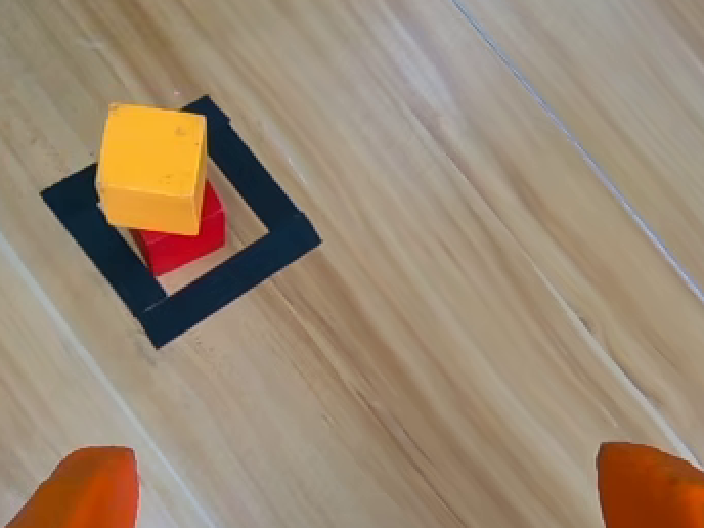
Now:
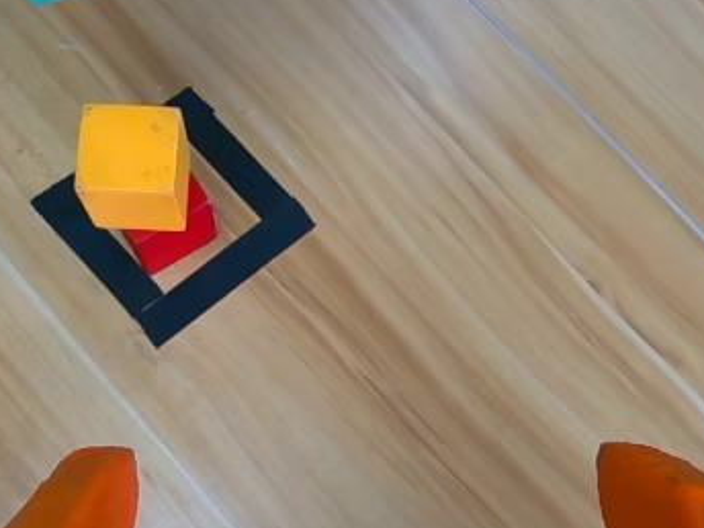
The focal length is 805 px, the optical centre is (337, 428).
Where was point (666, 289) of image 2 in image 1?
[653, 332]
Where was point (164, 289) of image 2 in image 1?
[168, 291]
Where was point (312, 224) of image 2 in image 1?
[318, 240]
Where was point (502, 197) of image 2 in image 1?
[503, 230]
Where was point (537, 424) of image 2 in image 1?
[523, 453]
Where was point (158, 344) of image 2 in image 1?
[158, 346]
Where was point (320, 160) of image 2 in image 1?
[330, 178]
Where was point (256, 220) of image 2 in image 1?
[264, 231]
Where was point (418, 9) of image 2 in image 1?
[435, 41]
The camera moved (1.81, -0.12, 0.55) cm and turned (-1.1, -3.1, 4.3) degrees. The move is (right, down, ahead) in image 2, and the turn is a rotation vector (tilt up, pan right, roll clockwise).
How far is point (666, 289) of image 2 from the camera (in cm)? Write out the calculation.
Same point in image 1: (653, 332)
Lens distortion: small
Corrected for the turn = (653, 332) rotated by (1.1, 3.1, -4.3) degrees = (696, 288)
Parallax in x = 696 - 666 = 30 px
Pixels from centre = 696 - 337 = 359 px
Depth = (focal length * move right - pixels from centre * move ahead) / parallax = (805 * 1.81 - 359 * 0.55) / 30 = (1457.05 - 197.45) / 30 = 1259.6 / 30 = 42.0 cm
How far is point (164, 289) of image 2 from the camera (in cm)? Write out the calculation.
Same point in image 1: (168, 291)
Lens distortion: small
Corrected for the turn = (168, 291) rotated by (1.1, 3.1, -4.3) degrees = (202, 288)
Parallax in x = 202 - 164 = 38 px
Pixels from centre = 202 - 337 = -135 px
Depth = (focal length * move right - pixels from centre * move ahead) / parallax = (805 * 1.81 - (-135) * 0.55) / 38 = (1457.05 - (-74.25)) / 38 = 1531.3 / 38 = 40.3 cm
